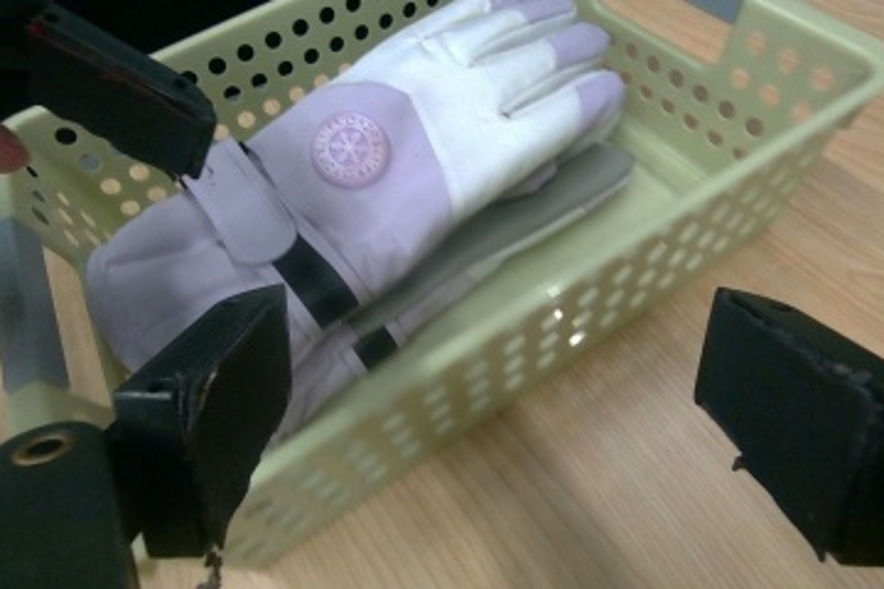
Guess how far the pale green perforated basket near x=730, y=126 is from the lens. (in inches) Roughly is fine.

approximately 9 in

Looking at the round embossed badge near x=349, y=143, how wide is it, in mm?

approximately 30 mm

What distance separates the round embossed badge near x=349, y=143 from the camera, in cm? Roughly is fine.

approximately 21 cm

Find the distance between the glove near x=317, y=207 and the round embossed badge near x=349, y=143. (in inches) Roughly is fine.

approximately 1 in

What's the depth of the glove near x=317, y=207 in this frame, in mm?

approximately 201 mm

